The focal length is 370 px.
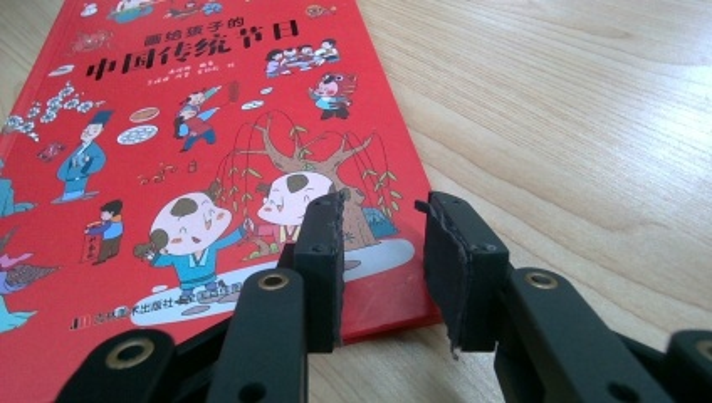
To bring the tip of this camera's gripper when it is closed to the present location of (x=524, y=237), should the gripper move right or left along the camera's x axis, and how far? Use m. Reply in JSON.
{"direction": "right", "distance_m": 0.049}

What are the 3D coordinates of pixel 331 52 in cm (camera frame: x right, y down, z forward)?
(-1.1, -7.1, 17.4)

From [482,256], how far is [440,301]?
0.02 meters

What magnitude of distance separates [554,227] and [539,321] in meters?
0.08

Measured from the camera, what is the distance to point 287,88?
0.16 m

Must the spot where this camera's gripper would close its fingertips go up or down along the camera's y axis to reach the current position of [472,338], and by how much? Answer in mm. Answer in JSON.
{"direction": "down", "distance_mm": 21}

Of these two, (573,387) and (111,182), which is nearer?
(573,387)

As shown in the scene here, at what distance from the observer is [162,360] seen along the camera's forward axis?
5.3cm

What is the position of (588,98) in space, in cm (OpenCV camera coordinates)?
(10.1, -4.5, 15.7)

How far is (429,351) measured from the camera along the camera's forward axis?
0.352ft

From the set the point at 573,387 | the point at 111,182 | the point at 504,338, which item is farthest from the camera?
the point at 111,182

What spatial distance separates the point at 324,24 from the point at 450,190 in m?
0.11

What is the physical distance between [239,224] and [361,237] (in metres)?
0.04

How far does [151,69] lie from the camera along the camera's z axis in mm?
180

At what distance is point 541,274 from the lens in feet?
0.22

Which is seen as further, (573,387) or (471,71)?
(471,71)

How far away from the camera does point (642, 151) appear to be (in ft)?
0.46

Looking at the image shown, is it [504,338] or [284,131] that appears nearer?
[504,338]

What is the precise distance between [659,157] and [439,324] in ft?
0.35

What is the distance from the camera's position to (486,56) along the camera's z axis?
0.585 feet

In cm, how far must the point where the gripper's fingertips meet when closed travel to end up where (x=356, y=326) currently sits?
3.2

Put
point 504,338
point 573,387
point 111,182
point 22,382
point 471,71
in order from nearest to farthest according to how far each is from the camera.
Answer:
point 573,387
point 504,338
point 22,382
point 111,182
point 471,71

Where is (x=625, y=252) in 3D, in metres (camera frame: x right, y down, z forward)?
(0.088, 0.017, 0.118)

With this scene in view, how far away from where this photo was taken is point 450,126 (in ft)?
0.51

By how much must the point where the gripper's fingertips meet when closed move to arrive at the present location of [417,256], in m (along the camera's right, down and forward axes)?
(0.010, 0.010, 0.001)

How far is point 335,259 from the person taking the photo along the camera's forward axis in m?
0.07
